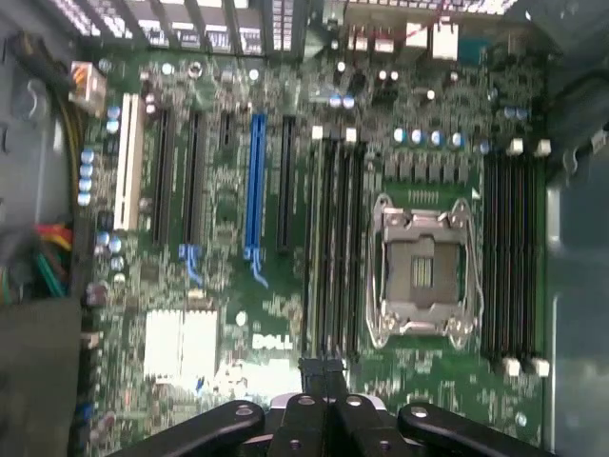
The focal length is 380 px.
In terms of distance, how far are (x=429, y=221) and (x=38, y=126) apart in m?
0.246

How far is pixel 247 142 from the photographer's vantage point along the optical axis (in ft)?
0.836

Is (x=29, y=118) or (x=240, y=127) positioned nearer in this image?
(x=29, y=118)

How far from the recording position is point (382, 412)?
0.098 m

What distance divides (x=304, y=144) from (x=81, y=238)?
0.504 feet

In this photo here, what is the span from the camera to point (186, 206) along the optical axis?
24.6cm

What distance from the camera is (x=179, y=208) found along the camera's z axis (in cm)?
24.9

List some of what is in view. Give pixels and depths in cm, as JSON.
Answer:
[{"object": "CPU socket", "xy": [420, 271], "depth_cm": 25.5}]

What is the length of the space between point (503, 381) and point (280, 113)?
241 mm

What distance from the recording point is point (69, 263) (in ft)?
0.726

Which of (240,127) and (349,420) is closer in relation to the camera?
(349,420)

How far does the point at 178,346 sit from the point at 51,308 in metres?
0.076

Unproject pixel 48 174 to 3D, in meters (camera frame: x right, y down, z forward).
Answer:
(-0.153, -0.035, 0.222)

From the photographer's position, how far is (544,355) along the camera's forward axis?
10.09 inches

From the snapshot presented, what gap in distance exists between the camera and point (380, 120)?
26.2 cm

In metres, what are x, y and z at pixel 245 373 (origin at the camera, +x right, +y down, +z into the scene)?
(-0.038, 0.092, 0.245)

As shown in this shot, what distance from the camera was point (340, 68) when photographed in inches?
9.79

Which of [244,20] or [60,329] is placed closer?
[60,329]
